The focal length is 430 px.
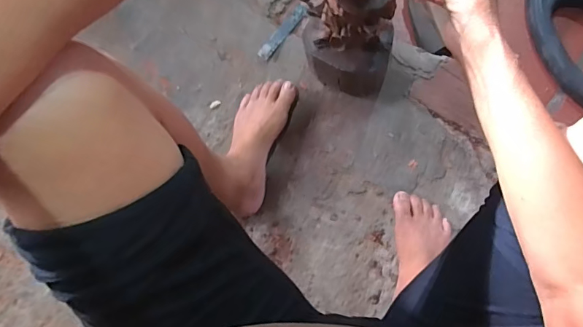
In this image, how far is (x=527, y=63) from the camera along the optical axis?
0.707 meters

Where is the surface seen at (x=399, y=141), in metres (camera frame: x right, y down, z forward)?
(0.175, -0.035, 0.660)

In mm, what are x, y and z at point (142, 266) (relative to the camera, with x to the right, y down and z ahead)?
(-102, 72, 329)

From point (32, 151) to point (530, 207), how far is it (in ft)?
1.079

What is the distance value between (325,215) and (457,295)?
0.990ft

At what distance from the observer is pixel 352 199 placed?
671 mm

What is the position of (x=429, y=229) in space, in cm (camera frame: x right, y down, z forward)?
(21.0, 9.8, 62.0)

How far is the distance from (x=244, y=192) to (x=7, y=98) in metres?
0.400

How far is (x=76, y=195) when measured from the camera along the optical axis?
0.293m

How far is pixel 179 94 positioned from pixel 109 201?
47.1 cm

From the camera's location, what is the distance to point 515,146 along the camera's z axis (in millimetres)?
310

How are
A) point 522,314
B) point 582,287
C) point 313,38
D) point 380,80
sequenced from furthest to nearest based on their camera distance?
1. point 380,80
2. point 313,38
3. point 522,314
4. point 582,287

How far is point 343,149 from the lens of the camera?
2.236 feet

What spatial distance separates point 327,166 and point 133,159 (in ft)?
1.344

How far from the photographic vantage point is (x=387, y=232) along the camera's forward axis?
0.658m

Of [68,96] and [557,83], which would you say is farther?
[557,83]

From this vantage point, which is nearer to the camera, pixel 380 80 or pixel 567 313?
pixel 567 313

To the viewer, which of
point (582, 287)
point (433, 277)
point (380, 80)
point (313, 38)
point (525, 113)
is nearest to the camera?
point (582, 287)

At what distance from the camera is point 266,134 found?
0.669 metres

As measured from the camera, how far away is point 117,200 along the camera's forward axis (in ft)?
0.999

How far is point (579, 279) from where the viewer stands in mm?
265

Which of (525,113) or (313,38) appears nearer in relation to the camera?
(525,113)

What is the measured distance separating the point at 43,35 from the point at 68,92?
0.114 ft
